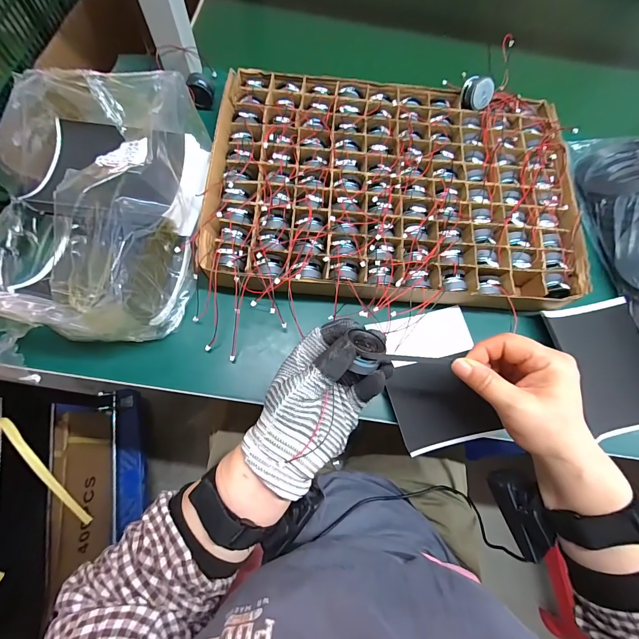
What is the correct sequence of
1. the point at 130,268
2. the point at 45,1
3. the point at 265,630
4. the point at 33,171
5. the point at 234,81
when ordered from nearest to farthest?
the point at 265,630, the point at 130,268, the point at 33,171, the point at 234,81, the point at 45,1

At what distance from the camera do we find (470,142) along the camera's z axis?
16.33 inches

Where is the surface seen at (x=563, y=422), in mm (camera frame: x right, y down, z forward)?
(176, 75, 239)

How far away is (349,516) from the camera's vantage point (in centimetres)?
38.9

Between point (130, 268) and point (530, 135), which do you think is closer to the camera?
point (130, 268)

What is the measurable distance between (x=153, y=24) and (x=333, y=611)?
0.598 metres

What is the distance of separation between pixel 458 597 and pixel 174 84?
511 mm

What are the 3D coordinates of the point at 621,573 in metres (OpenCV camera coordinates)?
(0.216, 0.182, 0.238)

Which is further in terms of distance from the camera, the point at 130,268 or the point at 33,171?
the point at 33,171

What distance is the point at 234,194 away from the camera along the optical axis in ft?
1.226

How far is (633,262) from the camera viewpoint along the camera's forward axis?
15.44 inches

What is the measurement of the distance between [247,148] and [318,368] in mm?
286

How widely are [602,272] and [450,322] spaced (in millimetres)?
216

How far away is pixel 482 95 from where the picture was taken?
0.410 meters

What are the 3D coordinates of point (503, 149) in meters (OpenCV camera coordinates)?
(0.231, -0.214, 0.417)

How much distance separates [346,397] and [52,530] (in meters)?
0.692

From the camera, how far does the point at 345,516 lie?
38.9 cm

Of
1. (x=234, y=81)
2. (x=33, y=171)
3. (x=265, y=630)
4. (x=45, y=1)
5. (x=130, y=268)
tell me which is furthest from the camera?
(x=45, y=1)

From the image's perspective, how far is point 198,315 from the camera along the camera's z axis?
357mm

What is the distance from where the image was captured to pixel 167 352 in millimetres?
357

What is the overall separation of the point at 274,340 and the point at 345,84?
0.344 metres

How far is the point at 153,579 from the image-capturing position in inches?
9.50

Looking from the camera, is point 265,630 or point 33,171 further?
point 33,171
